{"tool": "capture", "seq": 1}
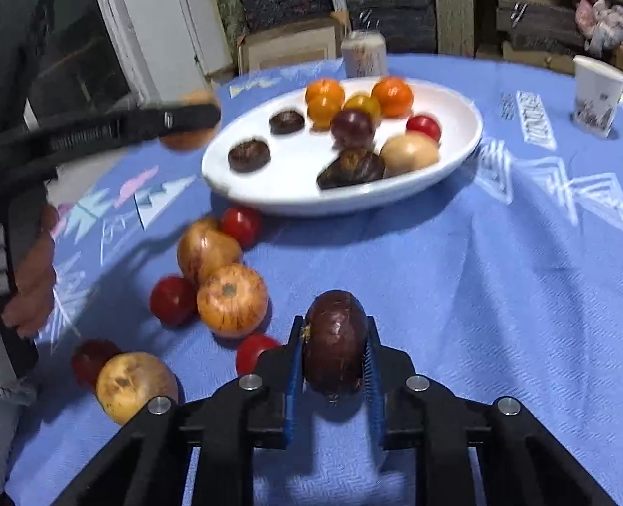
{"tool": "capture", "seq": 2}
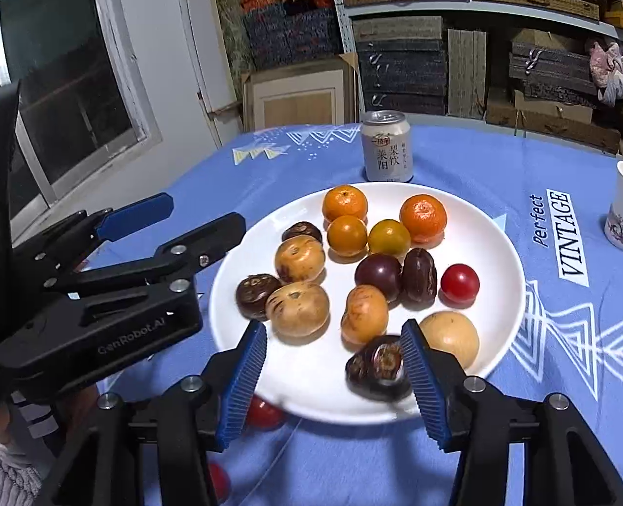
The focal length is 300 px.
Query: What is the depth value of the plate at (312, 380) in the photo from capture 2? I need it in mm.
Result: The camera is 200 millimetres from the plate at (312, 380) in the photo from capture 2.
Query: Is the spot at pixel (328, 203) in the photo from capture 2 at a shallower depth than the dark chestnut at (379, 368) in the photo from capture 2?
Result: no
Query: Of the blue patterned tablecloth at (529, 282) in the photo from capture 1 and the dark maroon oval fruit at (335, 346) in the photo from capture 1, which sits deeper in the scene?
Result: It would be the blue patterned tablecloth.
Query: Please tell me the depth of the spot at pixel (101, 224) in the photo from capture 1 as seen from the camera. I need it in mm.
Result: About 327 millimetres.
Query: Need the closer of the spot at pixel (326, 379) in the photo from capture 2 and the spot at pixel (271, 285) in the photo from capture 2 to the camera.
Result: The spot at pixel (326, 379) in the photo from capture 2, it seems.
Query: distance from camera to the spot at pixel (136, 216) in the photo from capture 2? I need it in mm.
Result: Roughly 172 millimetres from the viewpoint.
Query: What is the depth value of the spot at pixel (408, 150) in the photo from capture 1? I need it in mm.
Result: Estimated at 188 millimetres.
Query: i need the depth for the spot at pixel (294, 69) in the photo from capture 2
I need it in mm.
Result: The camera is 1264 millimetres from the spot at pixel (294, 69) in the photo from capture 2.
